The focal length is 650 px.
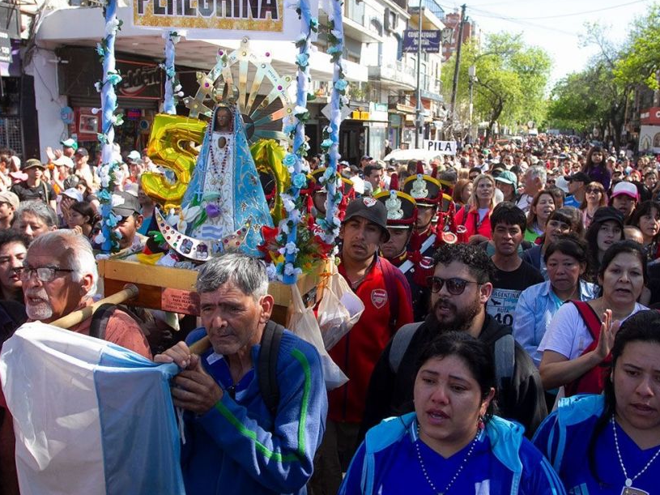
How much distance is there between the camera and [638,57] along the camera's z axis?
2189 cm

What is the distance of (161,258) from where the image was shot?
3493 mm

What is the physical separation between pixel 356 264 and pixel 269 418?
193 centimetres

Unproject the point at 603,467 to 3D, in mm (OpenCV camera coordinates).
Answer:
(942, 758, 2191)

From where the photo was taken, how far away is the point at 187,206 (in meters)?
3.66

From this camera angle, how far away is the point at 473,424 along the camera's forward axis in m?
2.16

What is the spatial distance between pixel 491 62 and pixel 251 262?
167ft

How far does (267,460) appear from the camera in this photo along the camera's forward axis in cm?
217

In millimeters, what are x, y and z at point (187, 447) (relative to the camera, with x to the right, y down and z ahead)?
(-499, 702, 2292)

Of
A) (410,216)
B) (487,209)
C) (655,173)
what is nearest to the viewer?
(410,216)

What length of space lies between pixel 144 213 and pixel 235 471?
169 inches

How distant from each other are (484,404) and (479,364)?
14 cm

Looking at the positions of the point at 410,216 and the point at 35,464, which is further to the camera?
the point at 410,216

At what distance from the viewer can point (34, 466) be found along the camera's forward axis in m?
2.16

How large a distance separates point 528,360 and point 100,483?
5.84 ft

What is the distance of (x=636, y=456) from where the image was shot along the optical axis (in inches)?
85.6

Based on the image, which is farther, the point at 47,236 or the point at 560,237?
the point at 560,237

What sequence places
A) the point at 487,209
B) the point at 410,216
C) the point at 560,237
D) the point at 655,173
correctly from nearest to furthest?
the point at 560,237
the point at 410,216
the point at 487,209
the point at 655,173

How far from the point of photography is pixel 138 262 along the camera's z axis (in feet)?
11.3

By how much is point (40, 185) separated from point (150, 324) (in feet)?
20.4

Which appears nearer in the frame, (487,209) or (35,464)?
(35,464)

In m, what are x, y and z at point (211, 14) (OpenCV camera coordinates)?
(-0.64, -1.26, 3.53)

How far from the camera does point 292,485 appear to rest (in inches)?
88.6
